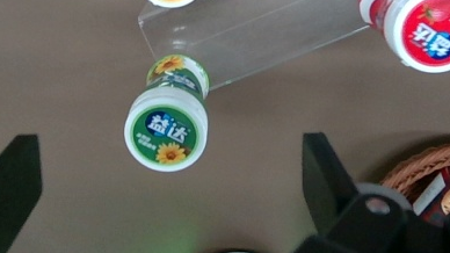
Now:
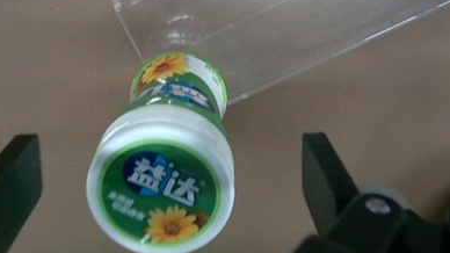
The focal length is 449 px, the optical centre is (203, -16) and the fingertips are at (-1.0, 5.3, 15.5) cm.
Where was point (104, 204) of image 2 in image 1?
[134, 140]
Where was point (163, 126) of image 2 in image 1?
[169, 98]
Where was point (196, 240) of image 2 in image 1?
[183, 163]
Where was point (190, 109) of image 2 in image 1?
[185, 90]
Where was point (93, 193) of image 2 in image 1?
[128, 133]
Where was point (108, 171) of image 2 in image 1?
[137, 121]
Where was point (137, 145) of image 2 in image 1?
[154, 108]
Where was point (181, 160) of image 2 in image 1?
[178, 117]
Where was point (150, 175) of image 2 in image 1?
[160, 125]
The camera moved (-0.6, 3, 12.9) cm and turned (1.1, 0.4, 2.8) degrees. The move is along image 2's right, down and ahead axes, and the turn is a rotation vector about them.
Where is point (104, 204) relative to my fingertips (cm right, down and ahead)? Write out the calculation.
In image 1: (134, 140)
Lens distortion: small
Corrected for the turn = (134, 140) rotated by (-1.1, -0.4, -2.8) degrees = (138, 153)
Shift in y = 153 - 204 = -51 px
Pixels from centre = 153 - (-16) = 169 px
Depth = (focal length * move down - pixels from centre * move ahead) / shift = (449 * 3 - 169 * 12.9) / (-51) = (1347 - 2180.1) / (-51) = -833.1 / (-51) = 16.3 cm
Right of the camera = (x - centre x) * depth / focal length = (104 - 203) * 16.3 / 449 = -3.6 cm
Down from the camera = (y - centre y) * depth / focal length = (204 - (-16)) * 16.3 / 449 = 8.0 cm
Offset = (right, down, depth) - fingertips = (-3.6, 8.0, 16.3) - (-1.0, 5.3, 15.5) = (-2.6, 2.7, 0.8) cm
Between the fingers? no
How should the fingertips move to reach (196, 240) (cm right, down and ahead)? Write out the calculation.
In image 1: (183, 163)
Lens distortion: small
Corrected for the turn = (183, 163) rotated by (-1.1, -0.4, -2.8) degrees = (189, 174)
Shift in y = 174 - 240 = -66 px
Pixels from centre = 174 - (-16) = 190 px
Depth = (focal length * move down - pixels from centre * move ahead) / shift = (449 * 3 - 190 * 12.9) / (-66) = (1347 - 2451) / (-66) = -1104 / (-66) = 16.7 cm
Right of the camera = (x - centre x) * depth / focal length = (196 - 203) * 16.7 / 449 = -0.3 cm
Down from the camera = (y - centre y) * depth / focal length = (240 - (-16)) * 16.7 / 449 = 9.5 cm
Offset = (right, down, depth) - fingertips = (-0.3, 9.5, 16.7) - (-1.0, 5.3, 15.5) = (0.7, 4.2, 1.2) cm
Between the fingers? no
